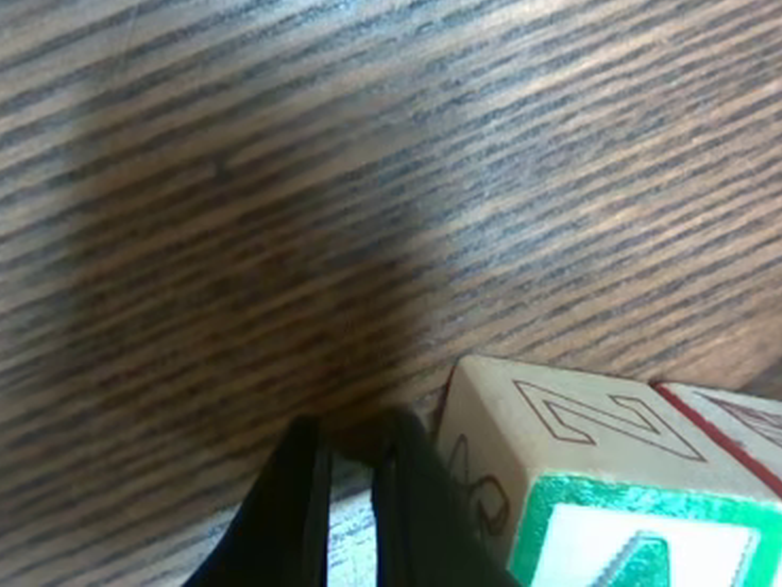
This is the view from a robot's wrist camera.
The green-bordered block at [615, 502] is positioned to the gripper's right.
